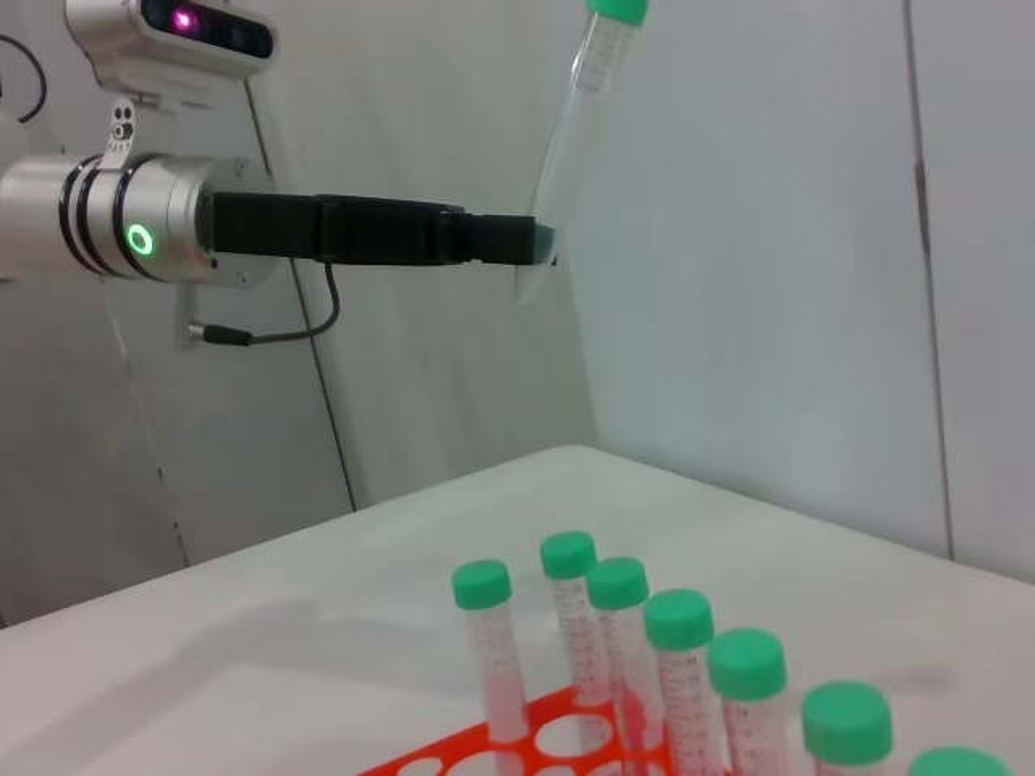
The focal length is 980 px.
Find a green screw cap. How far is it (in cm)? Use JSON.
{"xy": [746, 658], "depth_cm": 27.3}
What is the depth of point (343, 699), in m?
0.54
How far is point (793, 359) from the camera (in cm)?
66.5
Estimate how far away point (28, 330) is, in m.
2.00
